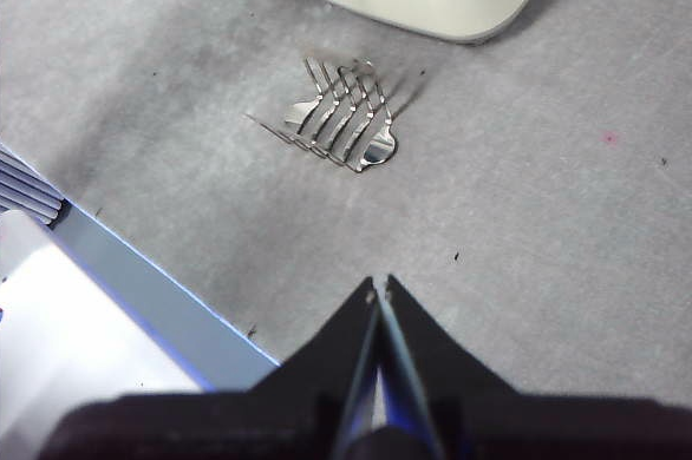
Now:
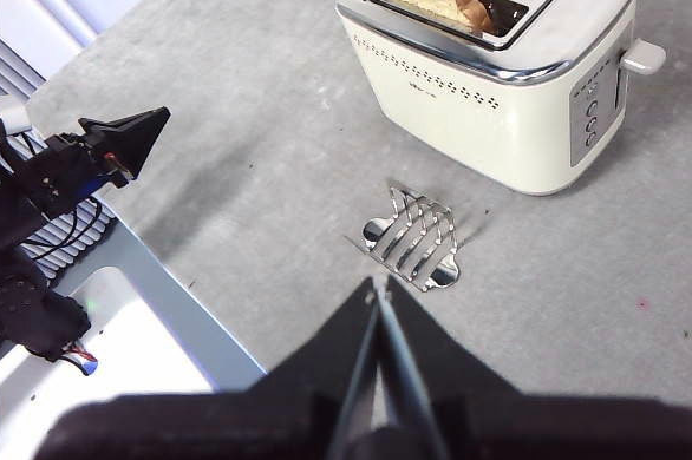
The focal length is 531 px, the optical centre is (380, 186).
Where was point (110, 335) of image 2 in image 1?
[16, 282]
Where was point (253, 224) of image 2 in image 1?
[161, 136]
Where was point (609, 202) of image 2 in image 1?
[562, 34]
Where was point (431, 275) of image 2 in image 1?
[365, 152]
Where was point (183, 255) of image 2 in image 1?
[87, 182]
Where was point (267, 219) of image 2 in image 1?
[177, 127]
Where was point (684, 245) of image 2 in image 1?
[653, 65]
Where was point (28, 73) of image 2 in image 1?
out of view
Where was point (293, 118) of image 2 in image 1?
[197, 14]
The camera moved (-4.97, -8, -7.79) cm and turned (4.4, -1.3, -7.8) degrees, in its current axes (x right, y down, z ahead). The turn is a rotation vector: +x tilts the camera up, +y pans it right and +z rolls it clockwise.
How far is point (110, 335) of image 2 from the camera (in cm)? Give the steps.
In image 1: (16, 282)
Lens distortion: small
With the camera's turn undone = (16, 282) rotated by (-4.4, 1.3, 7.8) degrees = (16, 273)
Shift in x = 16 - 110 = -94 px
Pixels from centre = 16 - 380 = -364 px
Depth = (focal length * move right - pixels from centre * move ahead) / shift = (531 * (-4.97) - (-364) * (-7.79)) / (-94) = (-2639.07 - 2835.56) / (-94) = -5474.63 / (-94) = 58.2 cm
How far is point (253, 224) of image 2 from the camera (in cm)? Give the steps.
In image 1: (161, 136)
Lens distortion: small
With the camera's turn undone = (161, 136) rotated by (-4.4, 1.3, 7.8) degrees = (182, 149)
Shift in y = 149 - 224 = -75 px
Pixels from centre = 149 - 186 = -37 px
Depth = (focal length * move down - pixels from centre * move ahead) / shift = (531 * (-8) - (-37) * (-7.79)) / (-75) = (-4248 - 288.23) / (-75) = -4536.23 / (-75) = 60.5 cm
